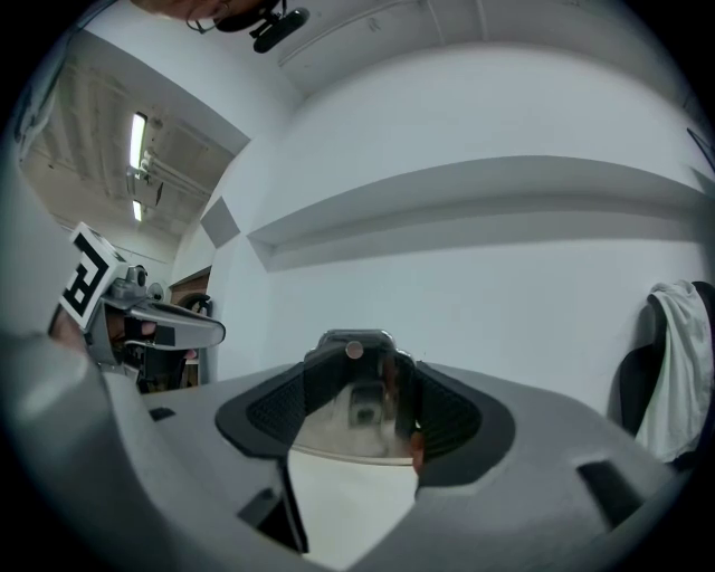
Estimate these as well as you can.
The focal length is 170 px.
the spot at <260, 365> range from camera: 687mm
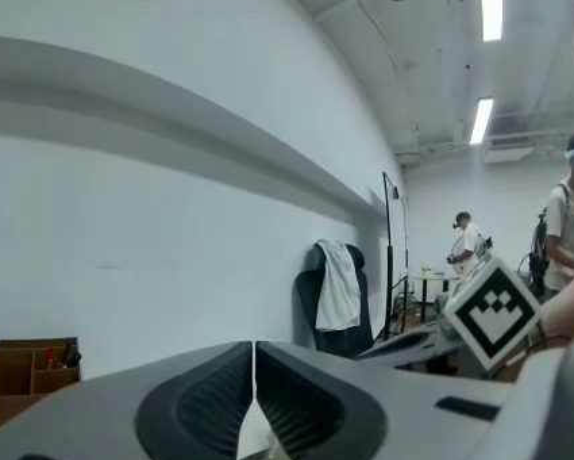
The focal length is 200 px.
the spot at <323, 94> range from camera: 1105mm
